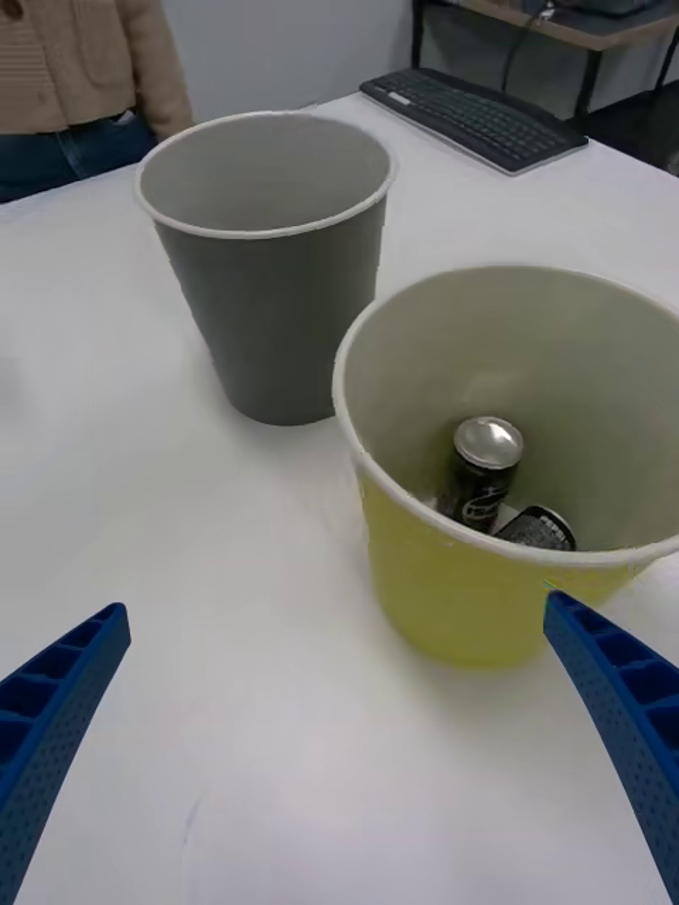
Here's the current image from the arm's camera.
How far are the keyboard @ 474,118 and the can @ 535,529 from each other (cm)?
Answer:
82.2 cm.
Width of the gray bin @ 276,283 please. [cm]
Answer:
17.8 cm.
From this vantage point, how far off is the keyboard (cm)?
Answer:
93.9 cm.
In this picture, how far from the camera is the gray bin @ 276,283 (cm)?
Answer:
41.1 cm.
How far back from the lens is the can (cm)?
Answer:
42.4 cm.
